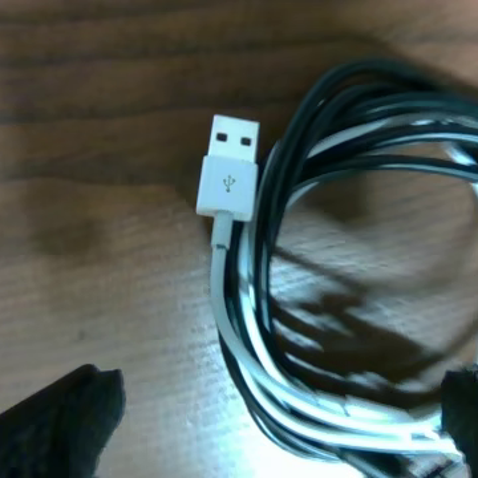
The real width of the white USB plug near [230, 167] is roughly 1.3 centimeters.
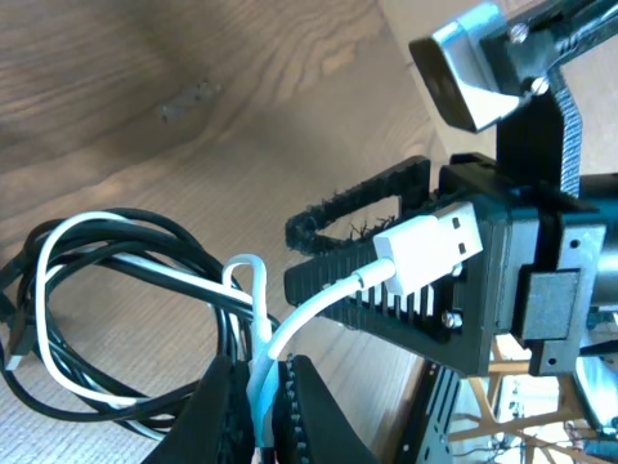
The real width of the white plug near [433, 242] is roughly 2.2 centimeters.
